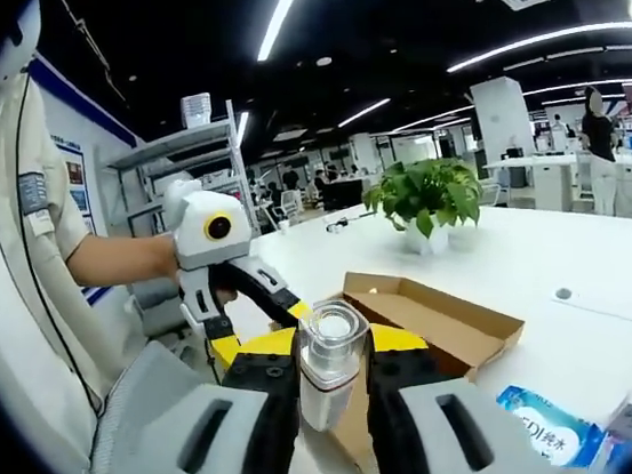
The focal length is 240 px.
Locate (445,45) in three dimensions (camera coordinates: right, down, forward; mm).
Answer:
(1850, -2805, 2295)

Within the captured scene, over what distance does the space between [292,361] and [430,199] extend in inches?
24.70

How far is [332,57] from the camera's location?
2.646 meters

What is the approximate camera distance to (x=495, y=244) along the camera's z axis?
0.580 m

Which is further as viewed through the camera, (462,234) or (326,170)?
(326,170)

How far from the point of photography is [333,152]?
5.647 meters

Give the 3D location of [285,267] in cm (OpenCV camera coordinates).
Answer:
(-12.2, 12.1, 93.9)

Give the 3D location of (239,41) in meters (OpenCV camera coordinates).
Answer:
(-0.874, -2.062, 1.851)

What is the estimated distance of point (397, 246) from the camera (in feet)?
2.748

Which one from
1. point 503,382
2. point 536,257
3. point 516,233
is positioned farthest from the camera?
point 516,233

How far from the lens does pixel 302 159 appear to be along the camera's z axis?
18.958ft

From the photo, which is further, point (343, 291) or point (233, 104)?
point (233, 104)

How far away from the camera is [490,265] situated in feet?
1.625

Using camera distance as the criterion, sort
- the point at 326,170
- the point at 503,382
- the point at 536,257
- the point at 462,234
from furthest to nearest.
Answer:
1. the point at 326,170
2. the point at 462,234
3. the point at 536,257
4. the point at 503,382

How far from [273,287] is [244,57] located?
120.29 inches

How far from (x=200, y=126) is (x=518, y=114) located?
5.712m

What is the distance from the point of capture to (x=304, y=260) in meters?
0.966

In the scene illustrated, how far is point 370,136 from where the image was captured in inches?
206.98

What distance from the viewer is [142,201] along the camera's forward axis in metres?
2.710

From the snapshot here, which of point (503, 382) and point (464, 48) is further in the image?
point (464, 48)

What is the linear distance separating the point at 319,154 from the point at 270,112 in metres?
1.871

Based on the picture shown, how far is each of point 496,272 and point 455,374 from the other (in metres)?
0.381

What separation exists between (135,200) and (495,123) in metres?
6.668
